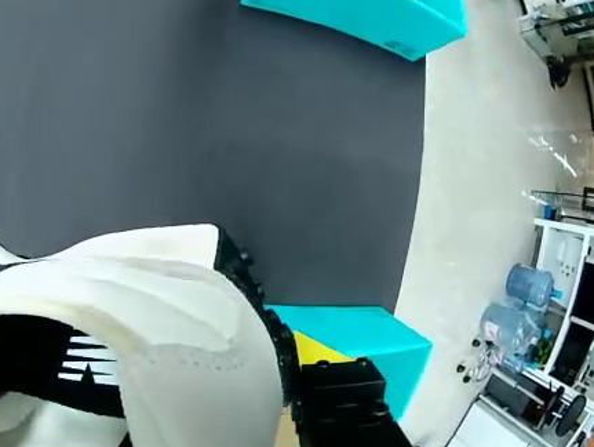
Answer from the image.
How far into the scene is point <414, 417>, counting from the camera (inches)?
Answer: The range from the camera to point <414, 417> is 67.6 in.
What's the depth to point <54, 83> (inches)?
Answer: From the lens, point <54, 83> is about 10.3 in away.
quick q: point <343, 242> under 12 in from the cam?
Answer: No
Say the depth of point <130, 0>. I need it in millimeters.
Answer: From the viewpoint of this photo, point <130, 0> is 276 mm away.
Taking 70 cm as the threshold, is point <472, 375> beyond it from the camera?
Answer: Yes
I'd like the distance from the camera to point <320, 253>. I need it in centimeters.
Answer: The camera is separated from point <320, 253> by 41.0 cm.
